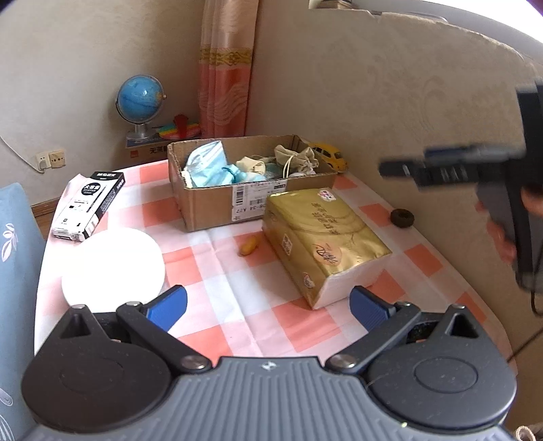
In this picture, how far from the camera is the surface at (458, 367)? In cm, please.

4.1

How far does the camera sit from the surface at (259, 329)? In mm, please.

233

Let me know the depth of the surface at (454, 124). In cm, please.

29.0

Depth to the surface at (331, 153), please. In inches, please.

19.4

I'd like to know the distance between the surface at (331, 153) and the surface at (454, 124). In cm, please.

25.8

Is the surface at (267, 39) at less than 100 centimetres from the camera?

Yes

